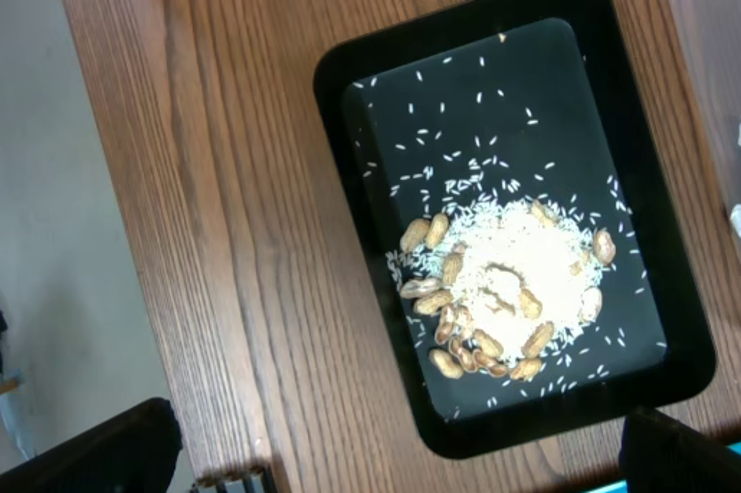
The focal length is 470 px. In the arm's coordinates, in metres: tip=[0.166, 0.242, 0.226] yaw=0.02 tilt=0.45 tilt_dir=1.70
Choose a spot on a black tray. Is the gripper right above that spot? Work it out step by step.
Black tray: pixel (661, 374)
Spot straight below the gripper: (416, 305)
Offset right in the picture ≈ 0.167 m
Offset up in the picture ≈ -0.045 m
Picture right, in the arm's axes = (cos(yaw), sin(yaw)) = (cos(0.02), sin(0.02)) = (1.000, 0.020)
Picture up, in the arm's axes = (-sin(yaw), cos(yaw)) = (-0.020, 1.000)
Move = offset right * picture right + offset up * picture up = 0.167 * (1.000, 0.020) + (-0.045) * (-0.020, 1.000) = (0.168, -0.042) m
New position = tip + move = (0.166, 0.242) + (0.168, -0.042) = (0.334, 0.200) m
Length of the move = sqrt(0.168^2 + (-0.042)^2) = 0.173 m
Lined up (within 0.02 m)? 0.173 >= 0.02, so no
